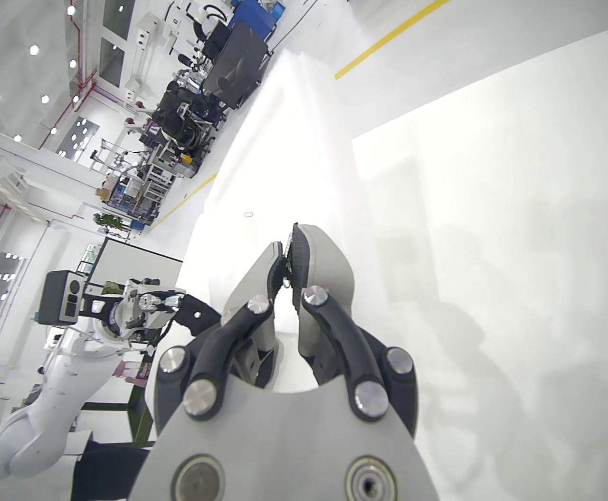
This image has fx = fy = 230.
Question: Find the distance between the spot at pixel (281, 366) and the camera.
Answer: Its depth is about 0.293 meters.

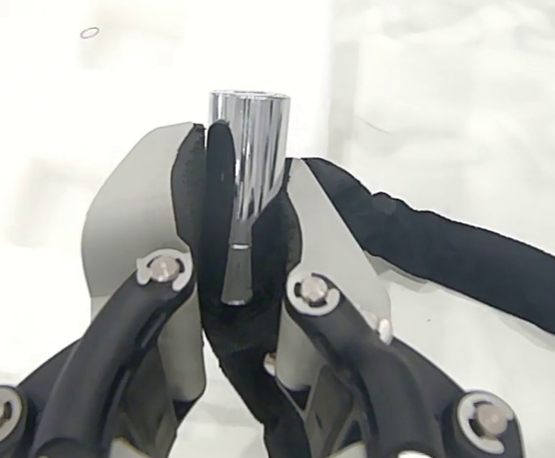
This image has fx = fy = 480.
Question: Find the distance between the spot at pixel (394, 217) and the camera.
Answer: Its depth is about 0.255 meters.

